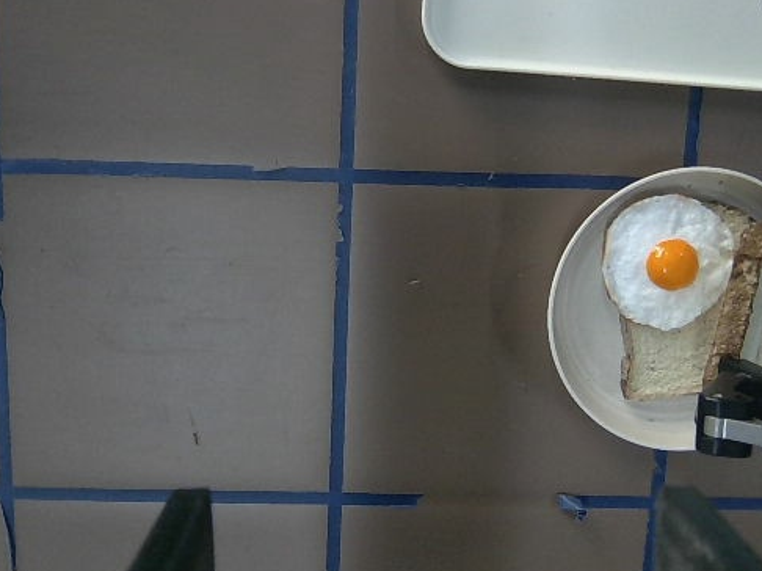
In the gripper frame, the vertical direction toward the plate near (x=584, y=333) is down.
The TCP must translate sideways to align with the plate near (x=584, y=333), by 13.6 cm to the right.
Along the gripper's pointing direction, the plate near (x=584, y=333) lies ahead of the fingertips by 35.7 cm.
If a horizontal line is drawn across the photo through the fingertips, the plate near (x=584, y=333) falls above it.
